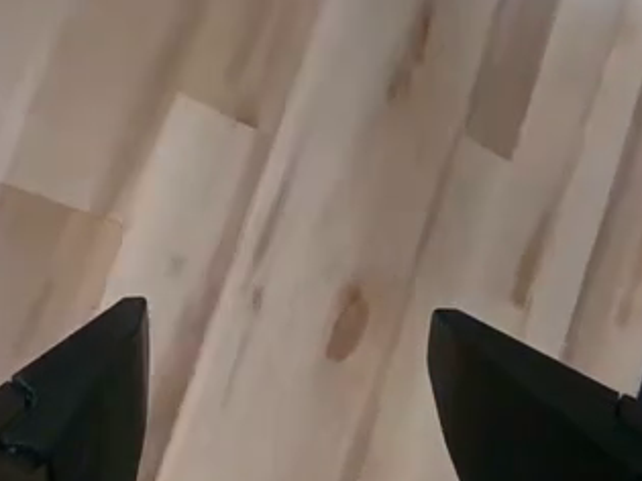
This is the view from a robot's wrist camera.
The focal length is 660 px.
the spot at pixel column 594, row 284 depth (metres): 0.396
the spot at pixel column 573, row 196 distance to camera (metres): 0.374
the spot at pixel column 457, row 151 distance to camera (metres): 0.315
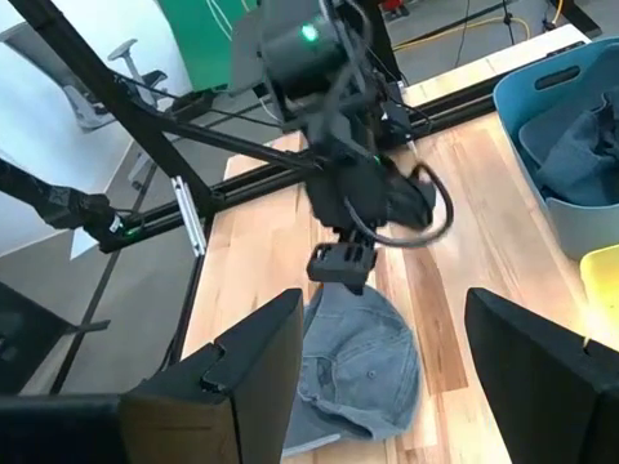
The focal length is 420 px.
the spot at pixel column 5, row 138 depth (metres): 2.922
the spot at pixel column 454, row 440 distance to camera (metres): 0.406
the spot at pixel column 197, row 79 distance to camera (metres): 3.770
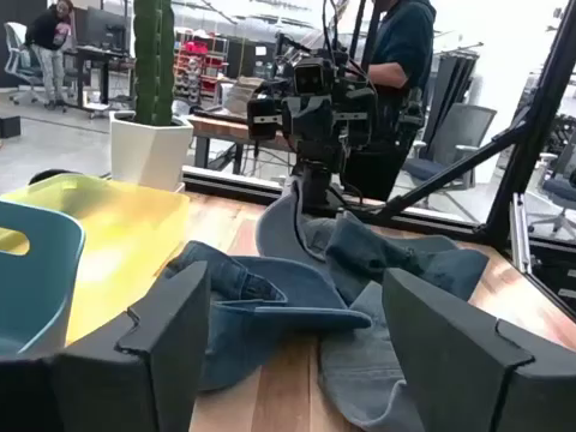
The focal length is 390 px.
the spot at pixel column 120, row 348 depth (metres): 0.060
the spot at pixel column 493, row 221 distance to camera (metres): 0.770
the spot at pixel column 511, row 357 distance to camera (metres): 0.063
